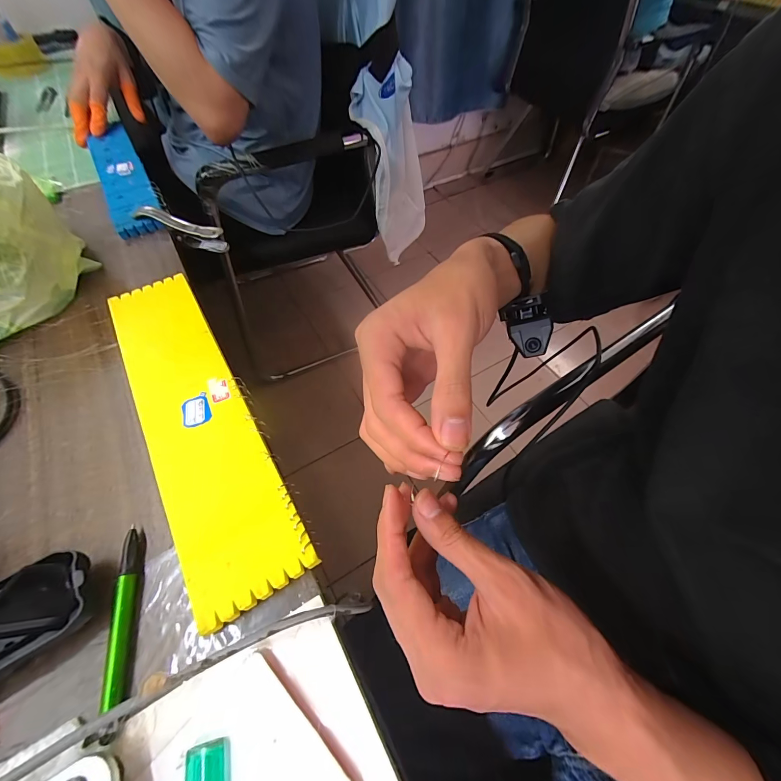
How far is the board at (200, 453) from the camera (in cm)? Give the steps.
Edge pixels: (155, 283), (259, 601)
Physical span across the view ≈ 29.3 cm
Apparent span = sqrt((259 - 155)^2 + (601 - 283)^2) = 335 px
Focal length ≈ 340 px
Distance from the camera = focal length * physical span / apparent span = 340 * 29.3 / 335 = 29.7 cm
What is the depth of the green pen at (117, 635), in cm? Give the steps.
Edge pixels: (141, 530), (103, 743)
Physical span across the view ≈ 14.0 cm
Apparent span = sqrt((141 - 103)^2 + (743 - 530)^2) = 216 px
Distance from the camera = focal length * physical span / apparent span = 340 * 14.0 / 216 = 22.0 cm
